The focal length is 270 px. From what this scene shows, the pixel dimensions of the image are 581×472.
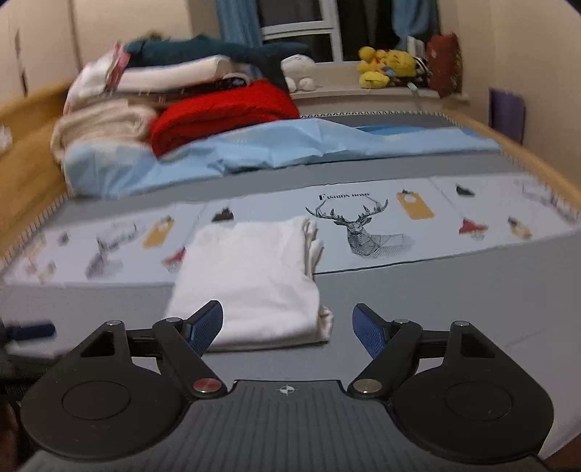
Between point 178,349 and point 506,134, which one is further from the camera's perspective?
point 506,134

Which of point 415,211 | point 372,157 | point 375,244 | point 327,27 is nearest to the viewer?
point 375,244

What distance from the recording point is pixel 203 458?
0.04m

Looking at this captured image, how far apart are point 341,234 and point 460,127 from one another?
0.99 meters

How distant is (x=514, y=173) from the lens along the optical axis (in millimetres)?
629

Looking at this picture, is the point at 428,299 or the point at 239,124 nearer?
the point at 428,299

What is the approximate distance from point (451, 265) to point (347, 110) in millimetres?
1136

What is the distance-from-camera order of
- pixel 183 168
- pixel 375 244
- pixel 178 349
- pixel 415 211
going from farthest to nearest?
1. pixel 183 168
2. pixel 415 211
3. pixel 375 244
4. pixel 178 349

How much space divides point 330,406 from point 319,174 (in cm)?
73.8

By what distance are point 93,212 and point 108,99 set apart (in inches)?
19.06

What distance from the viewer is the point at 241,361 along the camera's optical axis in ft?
1.07

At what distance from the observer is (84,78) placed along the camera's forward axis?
0.78m

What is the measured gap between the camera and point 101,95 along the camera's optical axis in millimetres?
812

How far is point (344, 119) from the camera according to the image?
1.21 m

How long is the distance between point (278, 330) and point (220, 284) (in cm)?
11.6

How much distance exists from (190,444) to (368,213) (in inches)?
22.31

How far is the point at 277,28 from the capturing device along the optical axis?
1.64 m

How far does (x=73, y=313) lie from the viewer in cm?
42.6

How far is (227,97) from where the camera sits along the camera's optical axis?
841 mm

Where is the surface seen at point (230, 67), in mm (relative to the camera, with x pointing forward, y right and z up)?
(896, -229, 692)

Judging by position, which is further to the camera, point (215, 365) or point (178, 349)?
point (215, 365)

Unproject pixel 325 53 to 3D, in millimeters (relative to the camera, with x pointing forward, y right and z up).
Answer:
(1788, 298, 1528)

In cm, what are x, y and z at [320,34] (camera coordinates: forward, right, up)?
(168.8, 25.1, 165.9)
